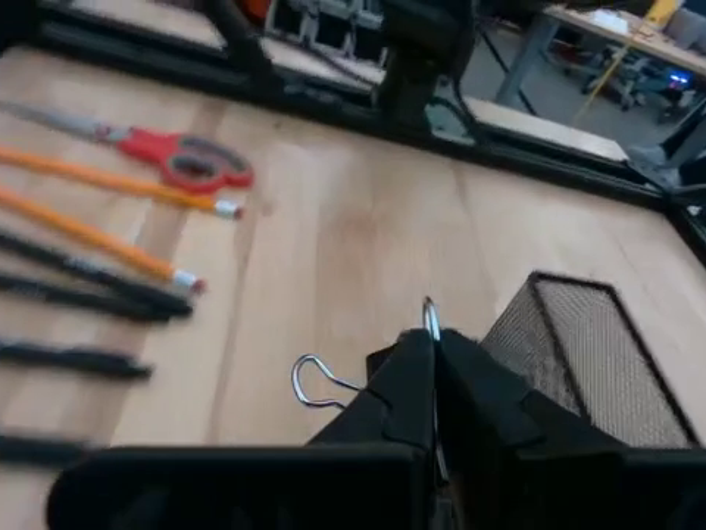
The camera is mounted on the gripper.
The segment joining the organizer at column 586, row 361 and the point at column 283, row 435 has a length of 15.4 cm.
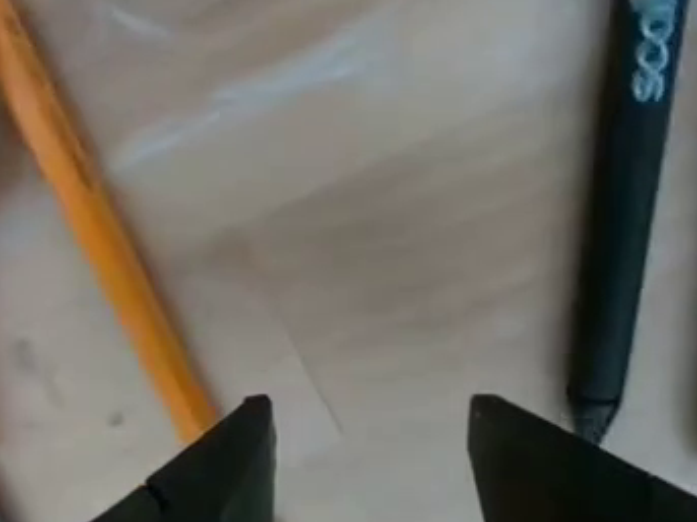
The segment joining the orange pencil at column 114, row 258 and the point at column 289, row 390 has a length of 3.8 cm.
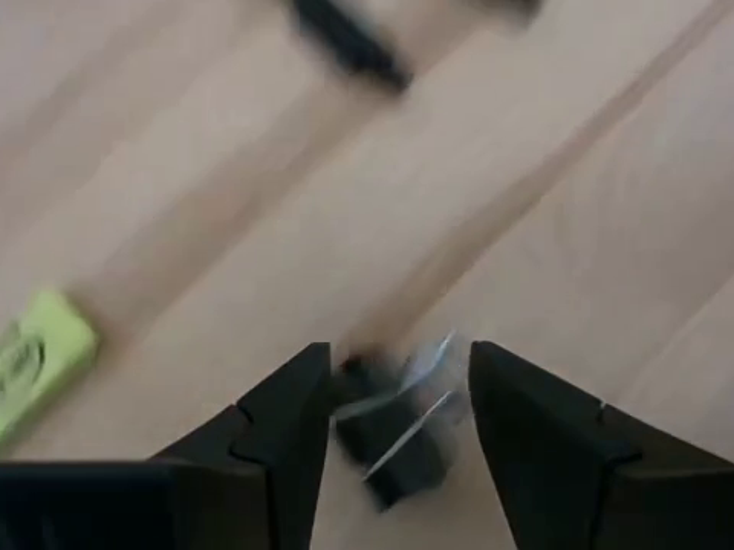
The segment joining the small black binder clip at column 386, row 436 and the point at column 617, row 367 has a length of 5.9 cm.
